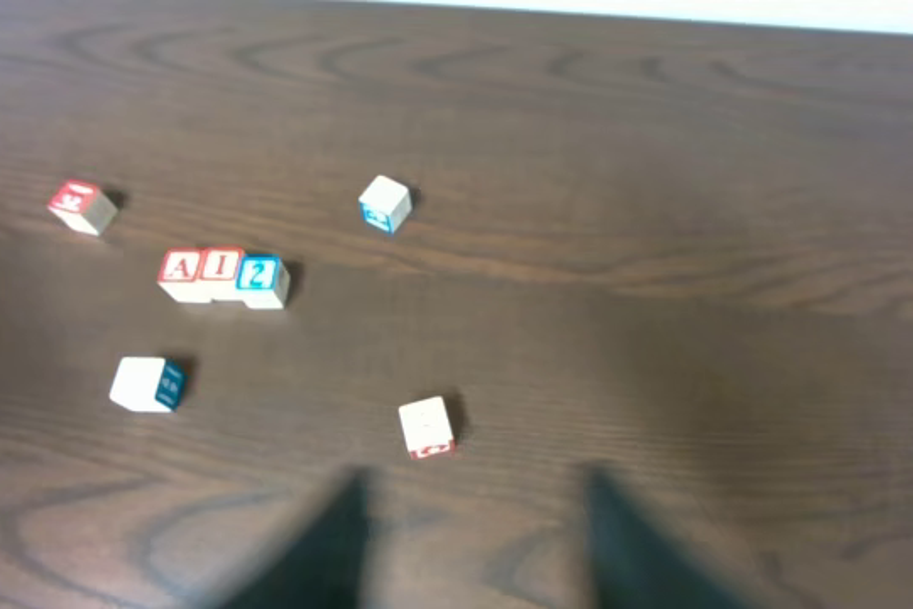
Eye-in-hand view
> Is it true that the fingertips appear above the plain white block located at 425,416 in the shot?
no
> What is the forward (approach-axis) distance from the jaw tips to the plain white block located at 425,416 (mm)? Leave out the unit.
226
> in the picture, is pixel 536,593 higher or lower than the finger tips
lower
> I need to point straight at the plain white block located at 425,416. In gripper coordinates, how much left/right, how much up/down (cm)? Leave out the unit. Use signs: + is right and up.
-3.1, -14.8
